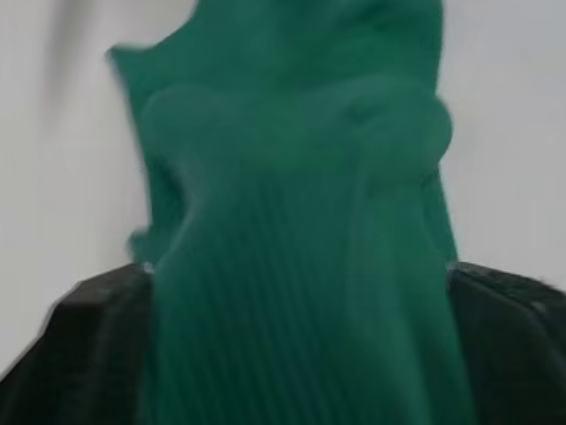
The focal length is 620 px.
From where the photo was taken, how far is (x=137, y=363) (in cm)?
7.1

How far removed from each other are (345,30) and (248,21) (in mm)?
25

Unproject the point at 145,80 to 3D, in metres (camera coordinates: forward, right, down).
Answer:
(0.152, -0.034, -0.033)

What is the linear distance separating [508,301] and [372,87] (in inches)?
2.69

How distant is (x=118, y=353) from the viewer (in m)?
0.068

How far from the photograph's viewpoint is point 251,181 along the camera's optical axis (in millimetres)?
106

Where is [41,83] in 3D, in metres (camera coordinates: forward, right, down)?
(0.226, -0.090, -0.048)

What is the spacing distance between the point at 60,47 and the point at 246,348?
18.7cm

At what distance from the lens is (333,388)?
0.087 meters

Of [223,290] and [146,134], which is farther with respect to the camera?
[146,134]

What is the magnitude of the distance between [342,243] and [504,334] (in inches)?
1.28

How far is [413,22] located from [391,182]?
5.4 cm

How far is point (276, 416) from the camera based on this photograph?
84 millimetres

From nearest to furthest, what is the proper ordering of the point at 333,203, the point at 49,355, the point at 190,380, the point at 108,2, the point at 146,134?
the point at 49,355 < the point at 190,380 < the point at 333,203 < the point at 146,134 < the point at 108,2

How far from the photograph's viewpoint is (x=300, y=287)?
0.095m

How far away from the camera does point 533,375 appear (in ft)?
0.219

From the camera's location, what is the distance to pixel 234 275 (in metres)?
0.093

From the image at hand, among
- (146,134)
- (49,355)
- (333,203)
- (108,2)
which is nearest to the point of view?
(49,355)

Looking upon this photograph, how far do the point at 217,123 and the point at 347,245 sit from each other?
4.0 centimetres

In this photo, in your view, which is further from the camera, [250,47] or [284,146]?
[250,47]

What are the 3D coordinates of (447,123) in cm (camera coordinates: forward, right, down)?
(15.0, 3.9, -2.1)

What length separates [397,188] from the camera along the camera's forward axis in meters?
0.116

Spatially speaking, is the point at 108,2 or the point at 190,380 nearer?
the point at 190,380
